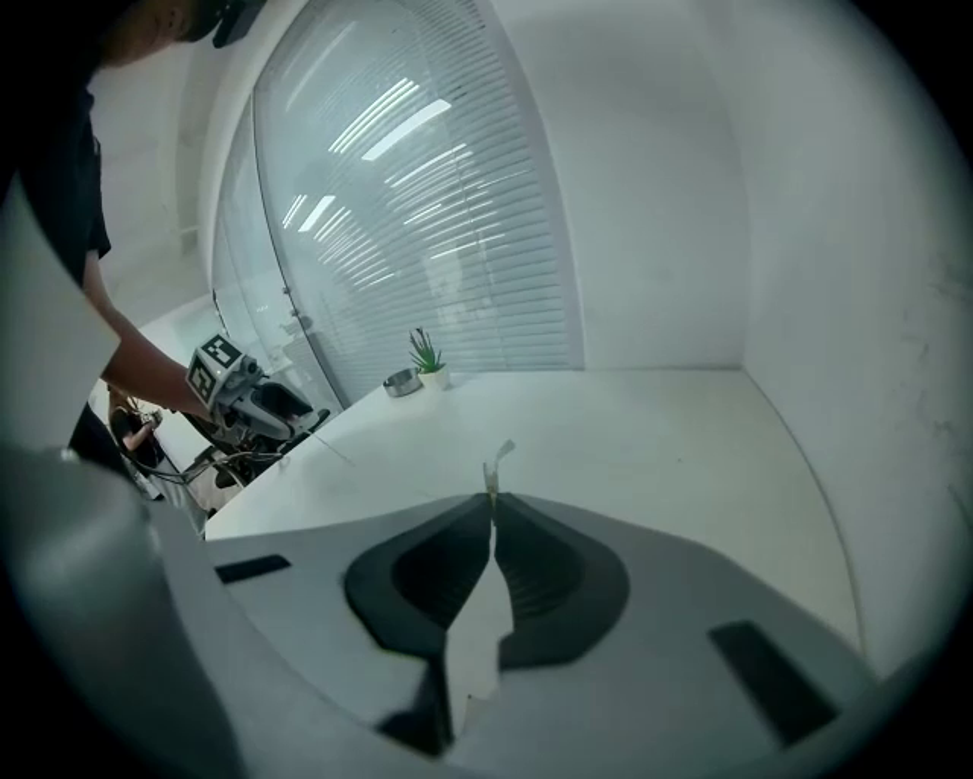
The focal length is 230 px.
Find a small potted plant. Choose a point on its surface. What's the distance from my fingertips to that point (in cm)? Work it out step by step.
Where the fingertips would meet: at (475, 491), depth ≈ 10.7 cm
Small potted plant: at (434, 375), depth ≈ 46.4 cm
Ahead = object depth − fingertip depth = 46.4 − 10.7 = 35.7 cm
Right of the fingertips ≈ -10.7 cm
Down from the fingertips ≈ -7.1 cm
Distance = √(ahead² + right² + down²) = √(35.7² + (-10.7)² + (-7.1)²) = 37.9 cm
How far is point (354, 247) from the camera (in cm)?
52.5
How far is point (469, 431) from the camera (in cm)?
33.2
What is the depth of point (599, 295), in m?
0.337
